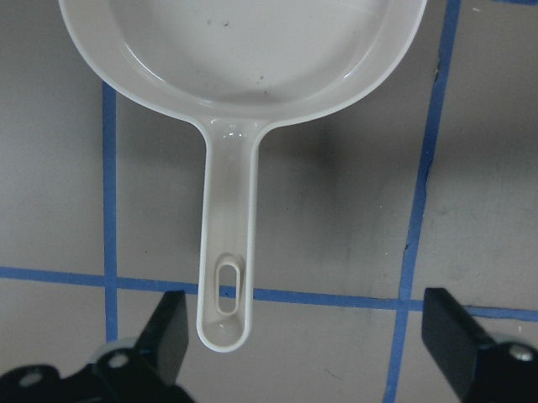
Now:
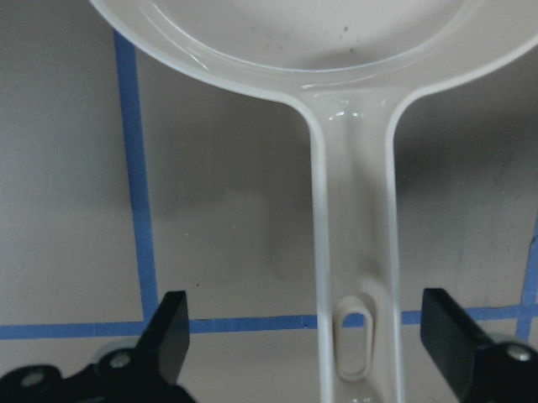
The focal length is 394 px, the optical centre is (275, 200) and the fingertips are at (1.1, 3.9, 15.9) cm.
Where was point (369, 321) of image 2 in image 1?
[237, 272]
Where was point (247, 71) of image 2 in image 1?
[184, 101]
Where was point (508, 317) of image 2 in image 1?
[387, 308]
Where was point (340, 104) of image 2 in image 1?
[230, 128]
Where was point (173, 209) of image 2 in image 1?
[133, 193]
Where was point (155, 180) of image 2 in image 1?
[121, 171]
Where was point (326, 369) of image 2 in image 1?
[199, 299]
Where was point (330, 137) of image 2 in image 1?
[223, 148]
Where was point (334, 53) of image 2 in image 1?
[252, 93]
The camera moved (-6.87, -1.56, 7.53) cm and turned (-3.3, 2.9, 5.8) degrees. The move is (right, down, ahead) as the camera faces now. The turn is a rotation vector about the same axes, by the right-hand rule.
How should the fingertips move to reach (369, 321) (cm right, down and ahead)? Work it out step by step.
Same point in image 1: (237, 272)
Lens distortion: small
With the camera's turn undone = (237, 272) rotated by (3.3, -2.9, -5.8) degrees = (224, 254)
Shift in x = 224 − 369 = -145 px
Pixels from centre = 224 − 275 = -51 px
Depth = (focal length × move right − pixels from centre × move ahead) / shift = (394 × (-6.87) − (-51) × 7.53) / (-145) = (-2706.78 − (-384.03)) / (-145) = -2322.75 / (-145) = 16.0 cm
Right of the camera = (x − centre x) × depth / focal length = (369 − 275) × 16.0 / 394 = 3.8 cm
Down from the camera = (y − centre y) × depth / focal length = (321 − 200) × 16.0 / 394 = 4.9 cm
From the fingertips = (right, down, depth) − fingertips = (3.8, 4.9, 16.0) − (1.1, 3.9, 15.9) = (2.7, 1.0, 0.1) cm
Would closing now pinch that exact spot? maybe
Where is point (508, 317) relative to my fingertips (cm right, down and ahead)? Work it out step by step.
Same point in image 1: (387, 308)
Lens distortion: small
With the camera's turn undone = (387, 308) rotated by (3.3, -2.9, -5.8) degrees = (373, 272)
Shift in x = 373 − 508 = -135 px
Pixels from centre = 373 − 275 = 98 px
Depth = (focal length × move right − pixels from centre × move ahead) / shift = (394 × (-6.87) − 98 × 7.53) / (-135) = (-2706.78 − 737.94) / (-135) = -3444.72 / (-135) = 25.5 cm
Right of the camera = (x − centre x) × depth / focal length = (508 − 275) × 25.5 / 394 = 15.1 cm
Down from the camera = (y − centre y) × depth / focal length = (317 − 200) × 25.5 / 394 = 7.6 cm
From the fingertips = (right, down, depth) − fingertips = (15.1, 7.6, 25.5) − (1.1, 3.9, 15.9) = (14.0, 3.7, 9.6) cm
Would closing now pinch that exact spot? no
